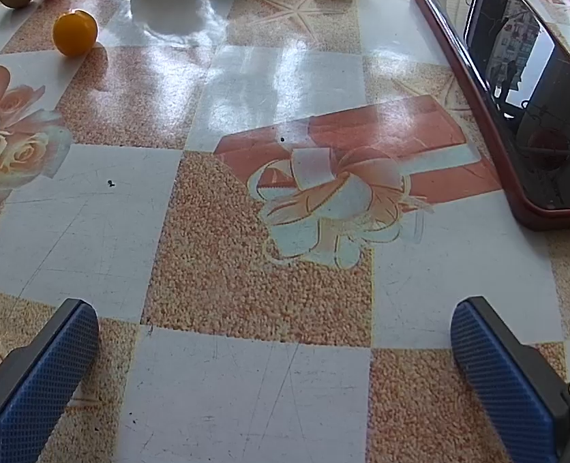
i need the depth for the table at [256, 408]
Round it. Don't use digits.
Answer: Four inches.
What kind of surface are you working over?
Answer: It is a table surface with a white and speckled tan checked pattern, decorated with printed roses, a ribbon bow and starfish.
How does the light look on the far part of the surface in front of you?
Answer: Bright, with glossy reflections
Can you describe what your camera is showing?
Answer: My two blue-padded gripper fingers are open over a patterned, checked tabletop, with a small round orange-yellow object at the upper left and a shiny black object with a dark red rim at the right.
